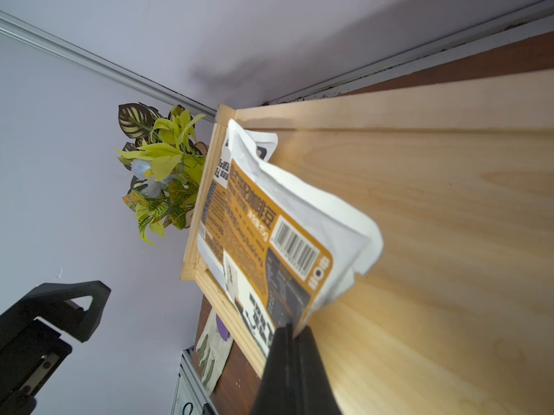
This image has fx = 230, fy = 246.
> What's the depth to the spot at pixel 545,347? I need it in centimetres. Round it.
7 cm
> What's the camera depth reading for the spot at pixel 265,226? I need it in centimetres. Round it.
11 cm
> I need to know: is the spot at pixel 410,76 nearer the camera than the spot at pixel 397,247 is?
nope
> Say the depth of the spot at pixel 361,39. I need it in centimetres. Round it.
34 cm
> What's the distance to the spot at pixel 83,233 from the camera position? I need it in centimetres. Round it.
58 cm
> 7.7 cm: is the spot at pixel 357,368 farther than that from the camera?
yep
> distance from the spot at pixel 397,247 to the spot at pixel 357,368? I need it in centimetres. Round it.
6 cm
